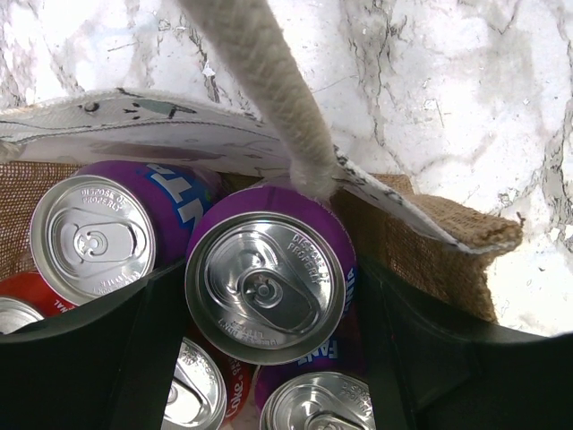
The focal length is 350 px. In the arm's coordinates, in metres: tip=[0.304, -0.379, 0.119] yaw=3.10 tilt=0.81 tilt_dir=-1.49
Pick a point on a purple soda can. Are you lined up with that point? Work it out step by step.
Purple soda can: at (260, 264)
Spot straight below the gripper: (272, 263)
Offset right in the picture ≈ 0.002 m
Offset up in the picture ≈ 0.006 m
Picture right, in the arm's axes = (cos(yaw), sin(yaw)) = (cos(3.10), sin(3.10)) = (-0.999, 0.042)
Picture up, in the arm's axes = (-sin(yaw), cos(yaw)) = (-0.042, -0.999)
Move = offset right × picture right + offset up × picture up = 0.002 × (-0.999, 0.042) + 0.006 × (-0.042, -0.999) = (-0.002, -0.006) m
New position = tip + move = (0.304, -0.379) + (-0.002, -0.006) = (0.302, -0.385) m
Length of the move = √((-0.002)² + (-0.006)²) = 0.006 m
Lined up (within 0.02 m)? 0.006 < 0.02, so yes
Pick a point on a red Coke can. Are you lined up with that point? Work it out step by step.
Red Coke can: at (201, 385)
Spot straight below the gripper: (272, 263)
Offset right in the picture ≈ -0.026 m
Offset up in the picture ≈ -0.047 m
Picture right, in the arm's axes = (cos(yaw), sin(yaw)) = (cos(3.10), sin(3.10)) = (-0.999, 0.042)
Picture up, in the arm's axes = (-sin(yaw), cos(yaw)) = (-0.042, -0.999)
Move = offset right × picture right + offset up × picture up = -0.026 × (-0.999, 0.042) + (-0.047) × (-0.042, -0.999) = (0.028, 0.046) m
New position = tip + move = (0.304, -0.379) + (0.028, 0.046) = (0.332, -0.333) m
Length of the move = √(0.028² + 0.046²) = 0.054 m
Lined up (within 0.02 m)? 0.054 ≥ 0.02, so no
